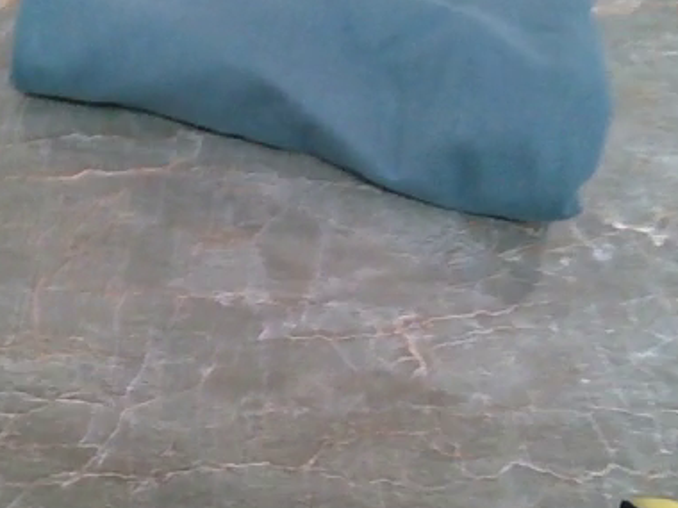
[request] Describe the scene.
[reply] A piece of blue fabric lies across the top of the view on a grey-brown marbled surface with pale and rusty veins. Most of the surface below it is bare. A small bit of something yellow and black peeks in at the bottom right corner.
[request] Distance from camera to pixel (614, 41) minus distance to the blue t-shirt located at (334, 20): what is it?
[reply] 103 mm
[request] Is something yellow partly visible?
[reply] Yes, at the bottom right corner.
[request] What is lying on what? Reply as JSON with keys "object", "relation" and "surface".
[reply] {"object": "blue cloth", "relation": "on", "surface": "grey marbled surface"}
